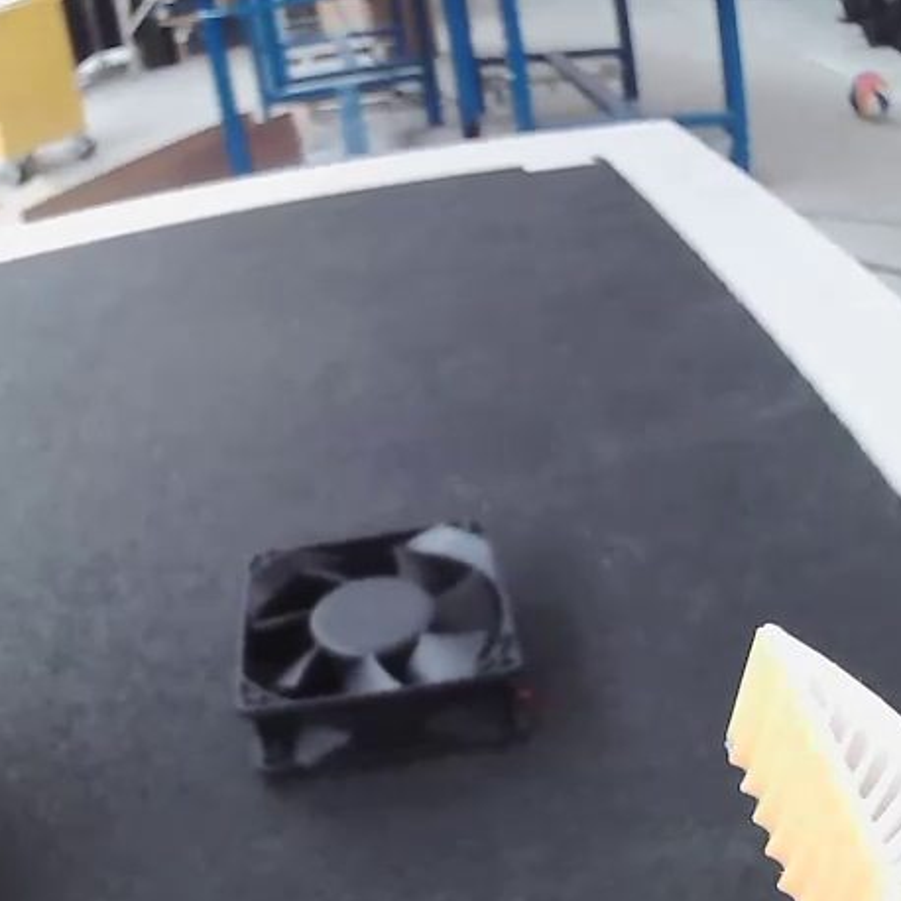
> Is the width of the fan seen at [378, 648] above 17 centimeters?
No
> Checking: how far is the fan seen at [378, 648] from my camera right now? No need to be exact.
Roughly 14 inches
